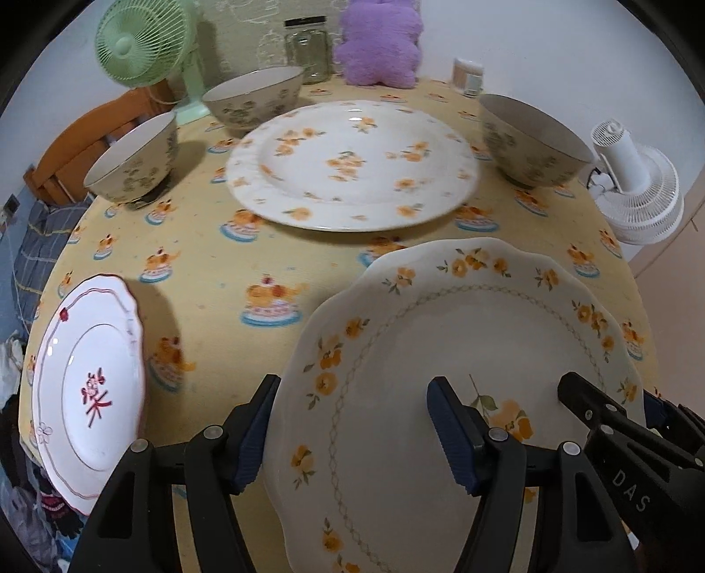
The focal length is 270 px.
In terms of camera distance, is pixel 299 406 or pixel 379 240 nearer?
pixel 299 406

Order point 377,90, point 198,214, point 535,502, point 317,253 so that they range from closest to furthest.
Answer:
point 535,502
point 317,253
point 198,214
point 377,90

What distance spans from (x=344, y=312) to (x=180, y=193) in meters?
0.23

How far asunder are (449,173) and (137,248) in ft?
0.91

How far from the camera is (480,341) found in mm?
133

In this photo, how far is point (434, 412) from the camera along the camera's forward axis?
99 millimetres

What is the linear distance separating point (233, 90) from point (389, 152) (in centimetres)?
23.4

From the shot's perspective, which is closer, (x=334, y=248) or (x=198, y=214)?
(x=334, y=248)

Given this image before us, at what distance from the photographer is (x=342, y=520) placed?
84mm

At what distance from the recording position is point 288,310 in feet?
0.52

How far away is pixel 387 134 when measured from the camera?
24.2cm

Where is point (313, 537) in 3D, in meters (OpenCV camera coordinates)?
(-0.015, 0.094, 0.069)

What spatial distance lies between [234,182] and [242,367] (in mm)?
130

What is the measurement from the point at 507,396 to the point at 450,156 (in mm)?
179

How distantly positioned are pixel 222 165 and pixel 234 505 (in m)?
0.30

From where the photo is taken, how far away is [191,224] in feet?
0.67

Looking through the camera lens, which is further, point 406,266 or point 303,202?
point 303,202

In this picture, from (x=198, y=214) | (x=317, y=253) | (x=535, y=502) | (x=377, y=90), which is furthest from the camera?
(x=377, y=90)

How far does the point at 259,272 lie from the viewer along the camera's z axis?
17.3cm

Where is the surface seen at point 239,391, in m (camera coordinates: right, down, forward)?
(-0.063, 0.057, 0.133)

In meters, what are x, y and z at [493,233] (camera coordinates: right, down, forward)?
(0.109, -0.043, 0.188)

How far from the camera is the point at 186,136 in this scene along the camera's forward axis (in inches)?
12.13

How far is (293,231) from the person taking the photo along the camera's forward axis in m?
0.19
